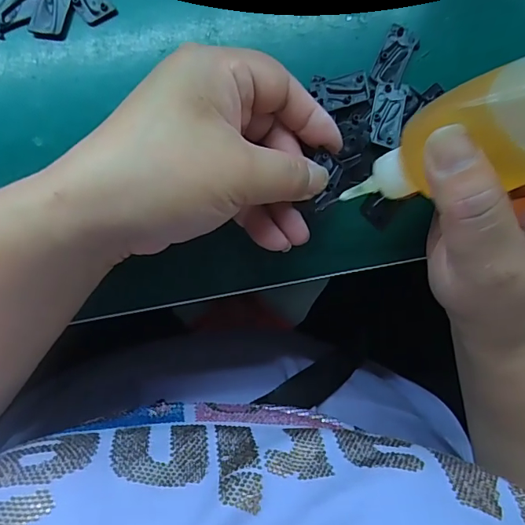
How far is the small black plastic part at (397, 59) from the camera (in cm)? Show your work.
Edge pixels: (404, 27), (375, 85)
True size ≈ 3.5 cm
Size in the image = √((404 - 375)² + (85 - 27)²) = 65 px
Focal length ≈ 470 px
Depth = focal length × true size / size in the image = 470 × 3.5 / 65 = 25.3 cm
